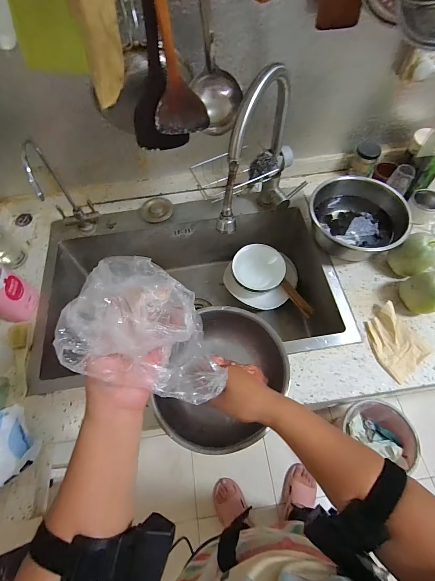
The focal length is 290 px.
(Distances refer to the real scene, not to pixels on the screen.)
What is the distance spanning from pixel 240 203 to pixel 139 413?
63.5 cm

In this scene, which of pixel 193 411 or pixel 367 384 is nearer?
pixel 193 411

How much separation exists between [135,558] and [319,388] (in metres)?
0.40

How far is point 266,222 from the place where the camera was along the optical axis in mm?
826

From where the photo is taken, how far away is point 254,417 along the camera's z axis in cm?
35.2

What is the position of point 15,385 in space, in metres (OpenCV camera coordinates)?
(-0.390, 0.184, 0.565)

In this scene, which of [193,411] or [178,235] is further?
[178,235]

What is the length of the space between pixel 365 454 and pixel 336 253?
0.46 m

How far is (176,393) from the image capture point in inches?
12.08

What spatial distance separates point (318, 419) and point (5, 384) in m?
0.57

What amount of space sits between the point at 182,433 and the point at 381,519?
29.7 cm

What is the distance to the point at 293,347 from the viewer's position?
1.941 ft

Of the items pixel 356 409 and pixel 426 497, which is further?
pixel 356 409

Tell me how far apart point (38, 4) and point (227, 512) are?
55.61 inches

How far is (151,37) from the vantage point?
16.06 inches

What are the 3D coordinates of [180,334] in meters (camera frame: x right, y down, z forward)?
(-0.036, 0.042, 0.280)

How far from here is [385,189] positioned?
65.8cm

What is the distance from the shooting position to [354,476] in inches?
11.32

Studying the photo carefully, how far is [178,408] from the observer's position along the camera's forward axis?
48.6 centimetres

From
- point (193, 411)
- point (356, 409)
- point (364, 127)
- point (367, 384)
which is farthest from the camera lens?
point (356, 409)

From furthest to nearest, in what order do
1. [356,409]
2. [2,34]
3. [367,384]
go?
[356,409]
[367,384]
[2,34]

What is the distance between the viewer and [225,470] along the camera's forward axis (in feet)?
3.76

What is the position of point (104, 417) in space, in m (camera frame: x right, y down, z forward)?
(-0.108, 0.122, 0.280)
